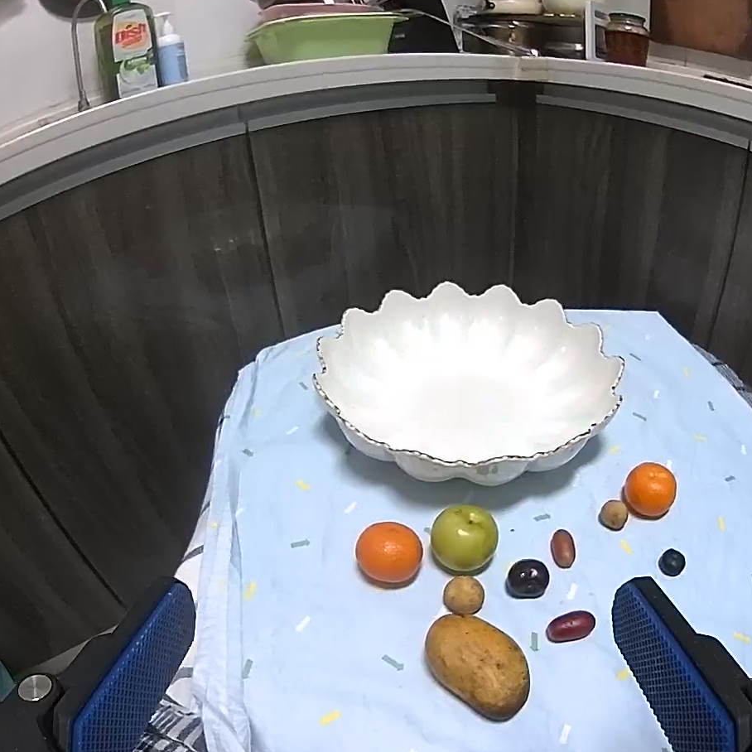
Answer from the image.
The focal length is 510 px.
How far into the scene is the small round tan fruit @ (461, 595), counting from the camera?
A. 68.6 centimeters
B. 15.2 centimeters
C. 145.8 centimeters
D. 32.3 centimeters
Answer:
D.
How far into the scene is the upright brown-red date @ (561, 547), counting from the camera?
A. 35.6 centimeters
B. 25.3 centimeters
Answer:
A.
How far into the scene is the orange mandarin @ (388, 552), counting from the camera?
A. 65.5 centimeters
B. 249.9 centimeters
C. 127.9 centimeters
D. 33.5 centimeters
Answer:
D.
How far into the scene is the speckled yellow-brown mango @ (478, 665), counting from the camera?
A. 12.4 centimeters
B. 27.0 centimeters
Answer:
B.
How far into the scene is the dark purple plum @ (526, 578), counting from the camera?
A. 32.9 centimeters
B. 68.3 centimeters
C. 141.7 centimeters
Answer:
A.
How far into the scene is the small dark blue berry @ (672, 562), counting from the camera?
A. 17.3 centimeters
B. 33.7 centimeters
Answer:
B.
